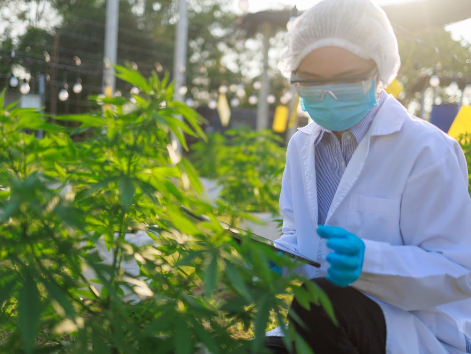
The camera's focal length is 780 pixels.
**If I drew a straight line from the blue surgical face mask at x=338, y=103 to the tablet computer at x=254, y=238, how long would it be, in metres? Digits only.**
0.42

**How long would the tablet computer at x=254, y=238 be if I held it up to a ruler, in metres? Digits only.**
0.21

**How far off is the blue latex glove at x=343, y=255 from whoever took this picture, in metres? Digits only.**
1.22

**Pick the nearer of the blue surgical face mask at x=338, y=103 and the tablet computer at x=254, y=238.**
tablet computer

